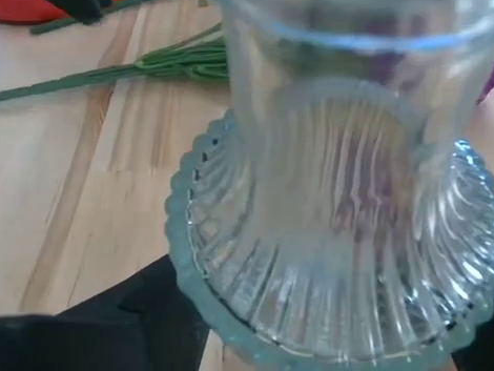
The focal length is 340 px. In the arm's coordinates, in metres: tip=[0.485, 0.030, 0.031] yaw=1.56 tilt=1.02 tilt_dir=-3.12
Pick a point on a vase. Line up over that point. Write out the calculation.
Vase: at (337, 225)
Going straight down, the gripper lands at: (323, 240)
Gap right in the picture: about 0.000 m
Gap up in the picture: about -0.020 m, after correcting for the viewing angle (in raw pixels, the point is above the landing spot)
Picture right, in the arm's axes = (cos(yaw), sin(yaw)) = (cos(1.56), sin(1.56)) = (0.011, 1.000)
Picture up, in the arm's axes = (-sin(yaw), cos(yaw)) = (-1.000, 0.011)
Move = gap right * picture right + gap up * picture up = 0.000 * (0.011, 1.000) + (-0.020) * (-1.000, 0.011) = (0.020, 0.000) m
Target = tip + move = (0.485, 0.030) + (0.020, 0.000) = (0.505, 0.030) m
Length of the move = sqrt(0.020^2 + 0.000^2) = 0.02000 m
Lined up before moving (within 0.02 m)? 0.02000 >= 0.02, so no
